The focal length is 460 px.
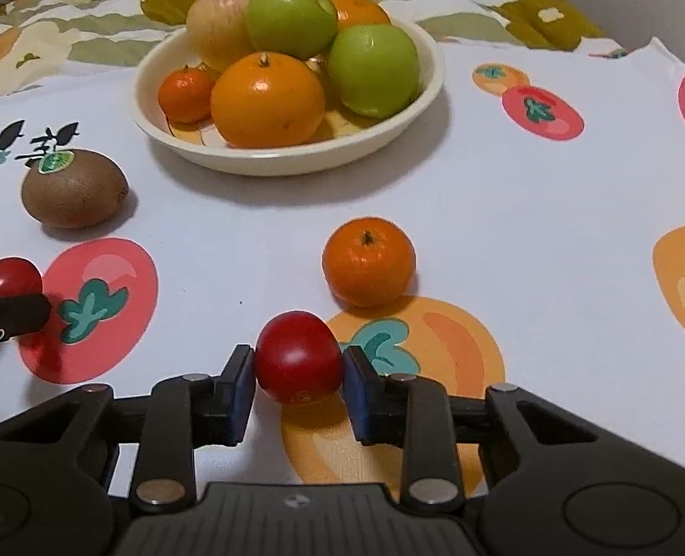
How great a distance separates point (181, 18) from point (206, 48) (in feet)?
2.116

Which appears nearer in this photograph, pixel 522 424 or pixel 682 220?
pixel 522 424

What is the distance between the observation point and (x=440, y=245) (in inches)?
8.69

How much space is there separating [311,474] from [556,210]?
0.597ft

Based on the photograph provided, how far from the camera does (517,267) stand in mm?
213

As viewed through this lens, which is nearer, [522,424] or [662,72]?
[522,424]

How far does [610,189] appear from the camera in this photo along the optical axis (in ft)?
0.796

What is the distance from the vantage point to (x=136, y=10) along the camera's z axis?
78.0 centimetres

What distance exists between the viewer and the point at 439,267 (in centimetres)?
21.4

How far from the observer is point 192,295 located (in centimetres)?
20.6

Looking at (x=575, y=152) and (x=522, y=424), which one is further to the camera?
(x=575, y=152)

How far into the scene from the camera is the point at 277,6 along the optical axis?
0.225m

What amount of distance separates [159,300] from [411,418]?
156mm

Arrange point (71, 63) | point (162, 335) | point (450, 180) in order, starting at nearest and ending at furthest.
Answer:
point (162, 335), point (450, 180), point (71, 63)

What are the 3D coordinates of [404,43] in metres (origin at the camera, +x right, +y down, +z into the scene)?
(0.038, -0.130, 0.236)

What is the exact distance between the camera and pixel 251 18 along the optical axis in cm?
23.3

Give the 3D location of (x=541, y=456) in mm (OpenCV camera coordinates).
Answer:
(33, 29, 66)

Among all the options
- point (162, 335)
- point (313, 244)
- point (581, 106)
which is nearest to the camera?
point (162, 335)

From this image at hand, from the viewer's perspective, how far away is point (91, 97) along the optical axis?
0.310 metres

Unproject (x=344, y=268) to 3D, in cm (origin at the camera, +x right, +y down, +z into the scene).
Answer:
(0.1, -0.4, 18.6)

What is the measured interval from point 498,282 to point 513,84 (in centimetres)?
17.7

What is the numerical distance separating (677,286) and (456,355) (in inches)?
5.42
